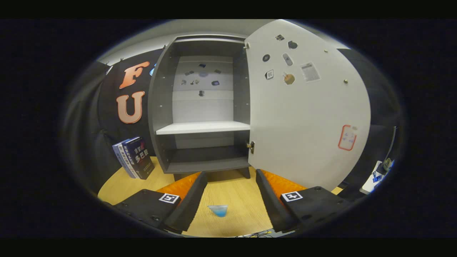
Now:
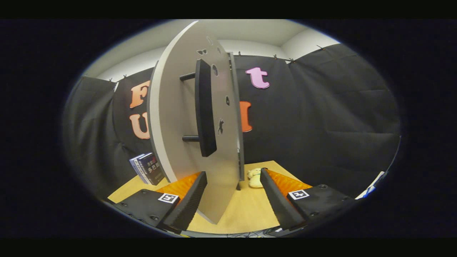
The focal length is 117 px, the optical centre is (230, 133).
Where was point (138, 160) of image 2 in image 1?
[124, 145]
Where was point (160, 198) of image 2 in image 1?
on the gripper
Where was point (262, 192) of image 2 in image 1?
hidden
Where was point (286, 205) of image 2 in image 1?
on the gripper
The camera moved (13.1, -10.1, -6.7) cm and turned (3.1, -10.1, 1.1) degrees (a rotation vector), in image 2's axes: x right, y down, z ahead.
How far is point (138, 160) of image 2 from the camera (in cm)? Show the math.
In image 1: (124, 145)
Lens distortion: too large to triangulate
Depth by eye: about 52.7 cm
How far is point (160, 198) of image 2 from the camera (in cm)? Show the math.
In image 1: it moves with the camera, so can't triangulate
Depth by eye: about 7.0 cm
